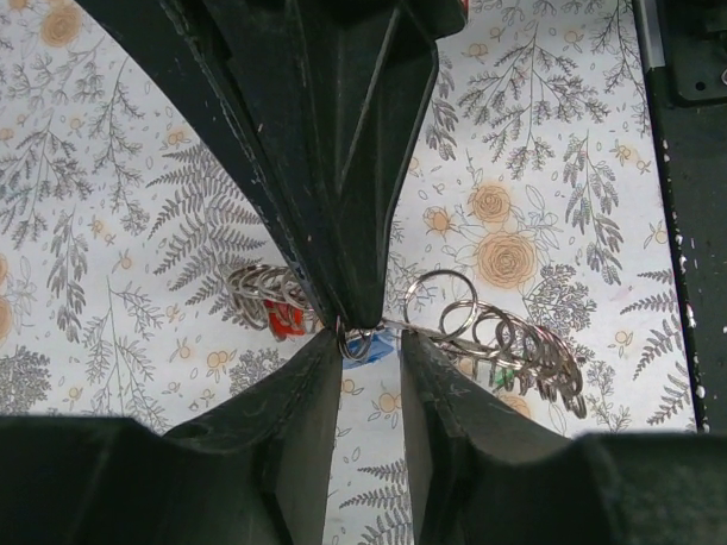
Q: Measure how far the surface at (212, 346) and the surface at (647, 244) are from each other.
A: 31.6 centimeters or so.
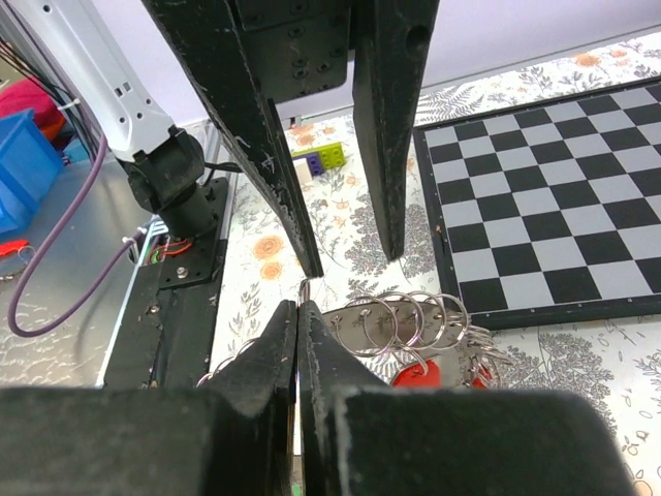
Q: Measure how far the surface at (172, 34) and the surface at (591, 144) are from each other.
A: 49.9 centimeters or so.
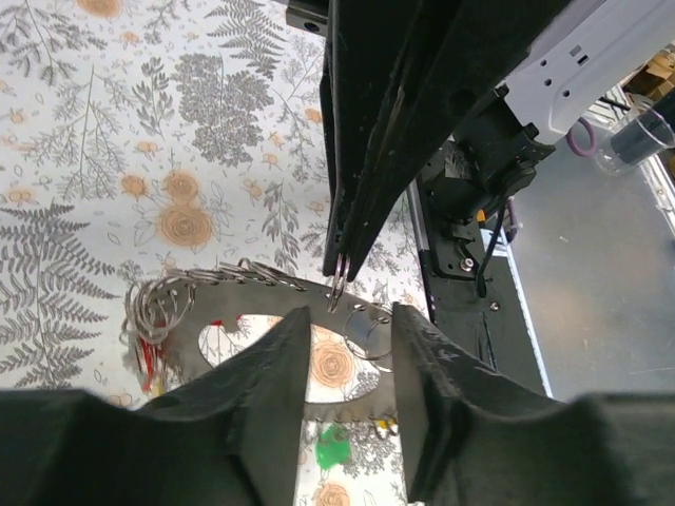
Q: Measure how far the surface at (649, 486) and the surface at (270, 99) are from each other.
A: 52.7 centimeters or so.
